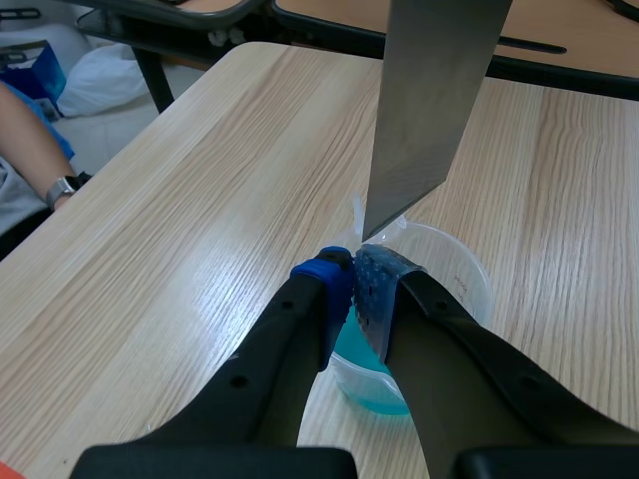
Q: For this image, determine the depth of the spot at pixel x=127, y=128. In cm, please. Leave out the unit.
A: 181.4
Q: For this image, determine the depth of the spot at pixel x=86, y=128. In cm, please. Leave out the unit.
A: 183.4
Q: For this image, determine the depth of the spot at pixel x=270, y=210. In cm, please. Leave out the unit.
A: 35.9
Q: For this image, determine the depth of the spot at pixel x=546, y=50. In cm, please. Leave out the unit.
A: 49.2
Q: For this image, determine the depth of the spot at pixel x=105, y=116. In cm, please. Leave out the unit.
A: 188.9
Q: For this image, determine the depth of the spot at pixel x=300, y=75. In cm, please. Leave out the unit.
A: 49.8
